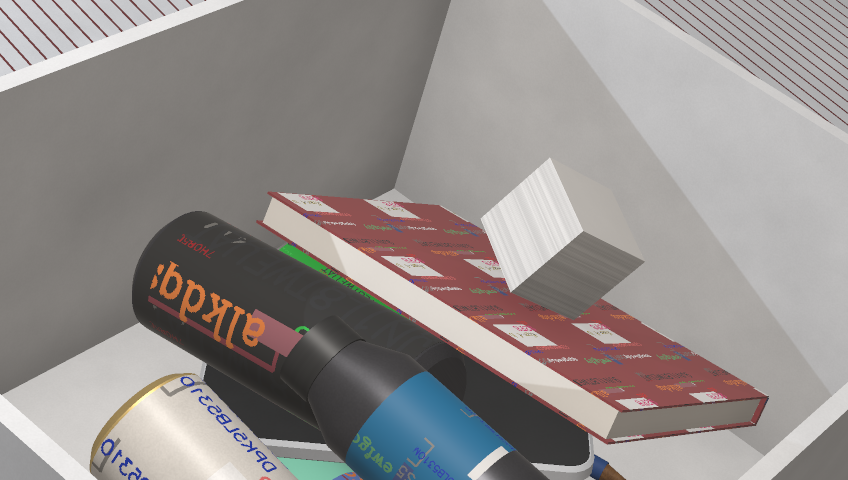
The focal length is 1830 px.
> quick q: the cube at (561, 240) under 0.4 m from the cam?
No
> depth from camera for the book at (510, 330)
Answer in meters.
0.674 m
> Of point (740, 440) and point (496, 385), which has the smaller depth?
Point (496, 385)
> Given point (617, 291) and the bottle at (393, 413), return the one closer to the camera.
The bottle at (393, 413)
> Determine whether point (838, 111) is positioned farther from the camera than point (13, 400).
Yes
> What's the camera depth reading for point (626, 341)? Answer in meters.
0.726 m
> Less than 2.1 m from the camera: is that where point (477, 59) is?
Yes
